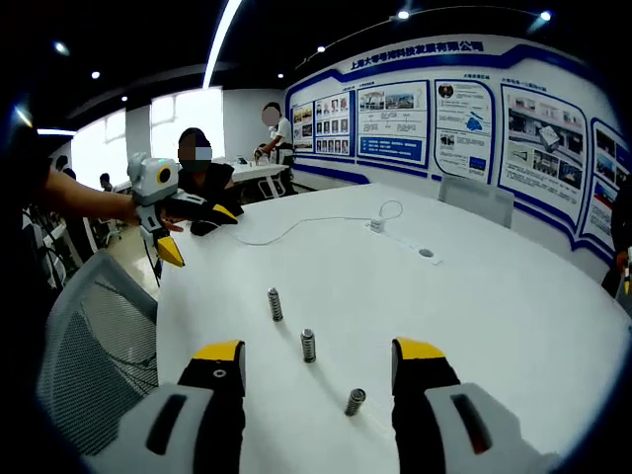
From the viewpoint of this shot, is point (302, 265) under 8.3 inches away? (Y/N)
N
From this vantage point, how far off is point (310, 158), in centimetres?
Roughly 401.3 centimetres from the viewpoint.
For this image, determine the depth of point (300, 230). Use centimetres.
Maybe 60.8 centimetres.
